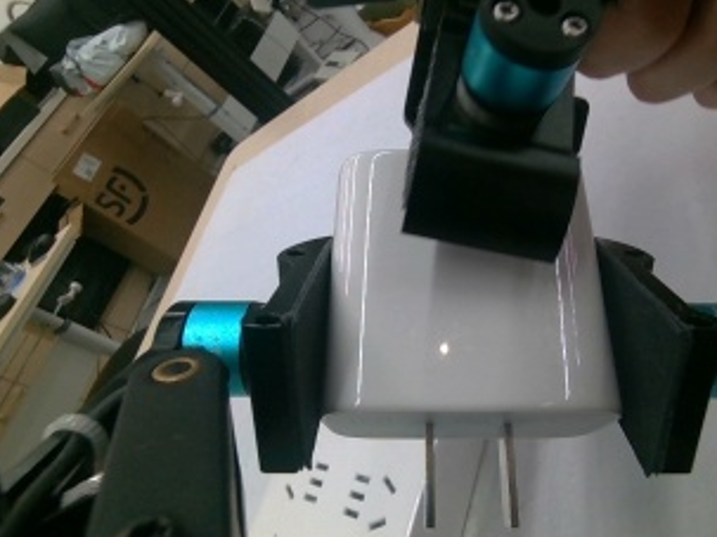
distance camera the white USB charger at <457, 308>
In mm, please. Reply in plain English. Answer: Roughly 87 mm.
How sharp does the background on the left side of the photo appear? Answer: The background on the left side appears somewhat soft and lacking in fine detail.
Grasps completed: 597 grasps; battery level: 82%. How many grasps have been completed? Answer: A total of 597 grasps have been completed.
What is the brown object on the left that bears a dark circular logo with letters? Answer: It is a cardboard box.
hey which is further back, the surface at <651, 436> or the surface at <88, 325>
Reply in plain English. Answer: The surface at <88, 325>, it's more distant.
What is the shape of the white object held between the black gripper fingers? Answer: A block with rounded corners
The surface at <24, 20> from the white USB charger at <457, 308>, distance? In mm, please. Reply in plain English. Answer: 2856 mm or so.
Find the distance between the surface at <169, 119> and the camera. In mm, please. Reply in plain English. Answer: Somewhere near 2704 mm.
